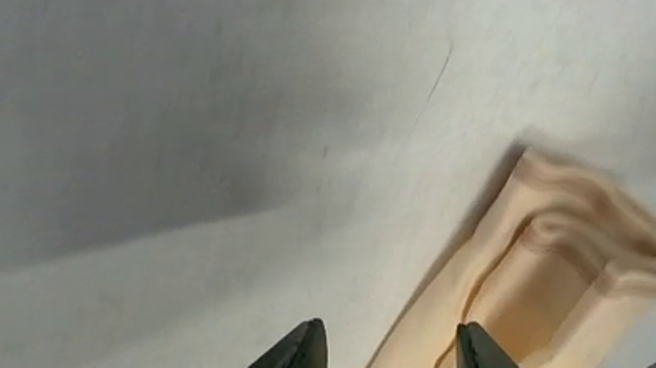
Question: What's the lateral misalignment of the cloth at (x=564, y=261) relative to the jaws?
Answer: right 55 millimetres

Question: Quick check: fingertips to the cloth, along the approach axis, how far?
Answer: 60 millimetres

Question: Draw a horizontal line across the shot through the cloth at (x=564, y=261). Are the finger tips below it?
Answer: yes

